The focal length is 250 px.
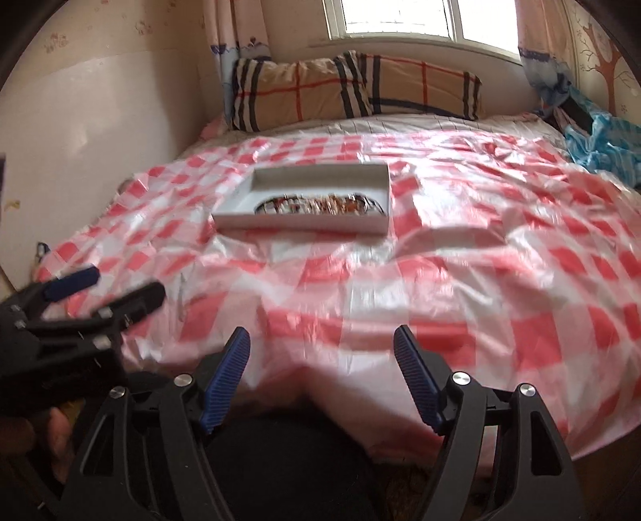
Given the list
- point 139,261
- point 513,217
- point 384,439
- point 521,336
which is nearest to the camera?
point 384,439

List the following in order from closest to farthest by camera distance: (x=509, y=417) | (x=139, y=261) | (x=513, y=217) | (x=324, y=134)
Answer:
(x=509, y=417) < (x=513, y=217) < (x=139, y=261) < (x=324, y=134)

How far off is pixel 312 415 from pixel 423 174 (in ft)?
1.423

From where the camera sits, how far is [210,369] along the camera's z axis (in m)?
0.082

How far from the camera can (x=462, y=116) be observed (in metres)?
0.822

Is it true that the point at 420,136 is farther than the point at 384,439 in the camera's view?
Yes

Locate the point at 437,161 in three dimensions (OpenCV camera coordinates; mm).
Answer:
(263, -245, 481)

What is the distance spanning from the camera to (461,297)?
0.209 m

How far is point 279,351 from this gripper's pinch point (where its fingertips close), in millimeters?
45

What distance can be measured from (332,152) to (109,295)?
0.639m

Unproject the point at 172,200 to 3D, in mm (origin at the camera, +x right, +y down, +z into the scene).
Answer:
(-411, -189, 571)

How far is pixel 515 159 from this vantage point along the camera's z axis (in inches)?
18.92

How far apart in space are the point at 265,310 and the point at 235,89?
117.1 cm

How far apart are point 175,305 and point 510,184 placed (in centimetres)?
60.2

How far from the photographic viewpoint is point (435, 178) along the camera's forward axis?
39.9 centimetres

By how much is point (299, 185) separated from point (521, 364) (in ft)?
1.528

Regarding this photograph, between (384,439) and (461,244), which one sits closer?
(384,439)

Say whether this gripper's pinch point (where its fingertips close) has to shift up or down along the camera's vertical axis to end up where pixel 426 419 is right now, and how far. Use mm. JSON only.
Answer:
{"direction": "down", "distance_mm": 17}

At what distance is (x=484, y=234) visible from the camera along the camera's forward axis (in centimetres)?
28.0

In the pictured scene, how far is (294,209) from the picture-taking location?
1.273ft

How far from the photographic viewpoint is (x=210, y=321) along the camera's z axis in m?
0.201

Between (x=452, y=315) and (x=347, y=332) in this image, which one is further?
(x=452, y=315)

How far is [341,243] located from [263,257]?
107 mm

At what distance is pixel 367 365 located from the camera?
0.514 ft

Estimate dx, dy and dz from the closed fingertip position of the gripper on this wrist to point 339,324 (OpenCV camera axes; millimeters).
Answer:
(12, 3, 46)

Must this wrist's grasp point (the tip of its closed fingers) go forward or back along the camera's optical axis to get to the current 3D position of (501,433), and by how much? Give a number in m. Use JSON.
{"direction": "back", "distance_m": 0.072}

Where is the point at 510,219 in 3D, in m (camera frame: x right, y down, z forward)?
(0.282, -0.074, 0.284)
